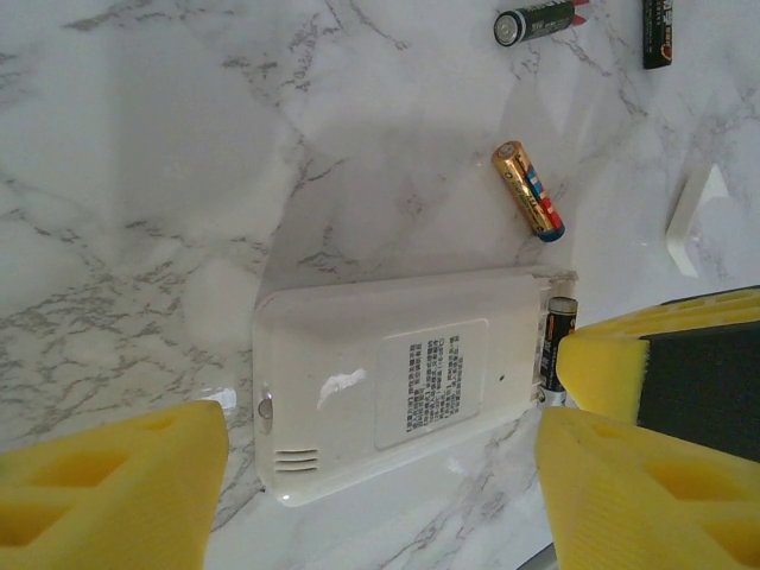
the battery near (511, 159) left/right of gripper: Right
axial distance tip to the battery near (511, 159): 85 mm
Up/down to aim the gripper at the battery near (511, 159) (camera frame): Up
